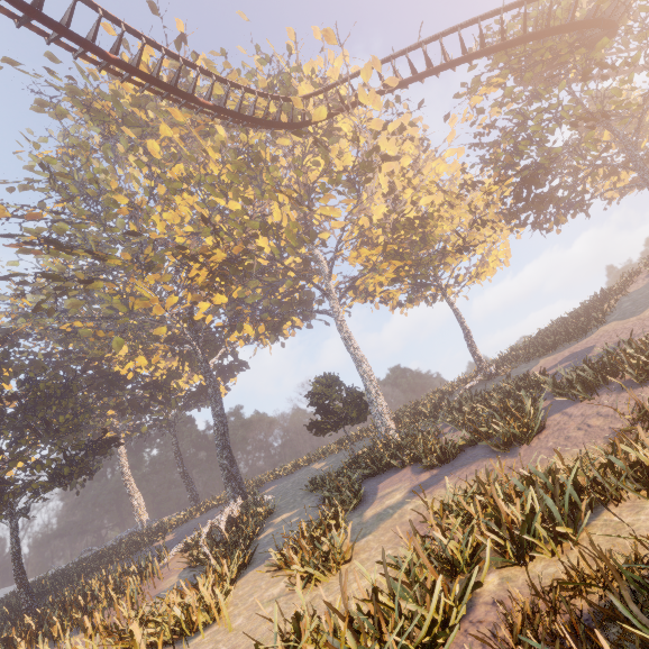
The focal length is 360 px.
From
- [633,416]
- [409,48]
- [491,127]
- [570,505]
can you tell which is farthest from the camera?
[491,127]

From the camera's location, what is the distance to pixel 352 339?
27551 mm

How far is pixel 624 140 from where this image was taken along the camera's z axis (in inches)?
793

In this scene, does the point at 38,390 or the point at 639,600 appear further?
the point at 38,390

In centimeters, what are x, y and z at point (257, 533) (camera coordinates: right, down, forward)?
(-351, 1106, 1885)

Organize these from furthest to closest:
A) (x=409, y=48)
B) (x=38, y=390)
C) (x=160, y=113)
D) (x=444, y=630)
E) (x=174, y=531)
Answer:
1. (x=174, y=531)
2. (x=160, y=113)
3. (x=38, y=390)
4. (x=409, y=48)
5. (x=444, y=630)

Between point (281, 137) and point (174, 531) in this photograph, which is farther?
point (174, 531)

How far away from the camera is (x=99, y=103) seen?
29041 mm

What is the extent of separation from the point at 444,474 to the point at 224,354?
3348 centimetres

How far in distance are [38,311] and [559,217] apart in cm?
3772

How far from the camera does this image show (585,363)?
14.6m

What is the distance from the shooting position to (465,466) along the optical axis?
1205 centimetres

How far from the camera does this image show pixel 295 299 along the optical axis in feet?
126

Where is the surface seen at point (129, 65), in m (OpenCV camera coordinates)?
(-8.28, -11.01, 15.70)

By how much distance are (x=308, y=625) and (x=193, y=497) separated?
132ft

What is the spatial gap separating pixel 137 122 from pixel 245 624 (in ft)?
115

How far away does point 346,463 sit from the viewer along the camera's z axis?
2332 centimetres

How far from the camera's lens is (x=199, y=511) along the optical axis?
1435 inches

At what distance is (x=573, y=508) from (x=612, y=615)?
3853 millimetres

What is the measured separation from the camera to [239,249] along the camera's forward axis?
24880 mm

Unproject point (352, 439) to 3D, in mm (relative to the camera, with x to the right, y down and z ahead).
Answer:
(2608, 10818, 33500)

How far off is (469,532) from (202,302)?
26.9 m

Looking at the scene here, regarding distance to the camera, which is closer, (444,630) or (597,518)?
(444,630)
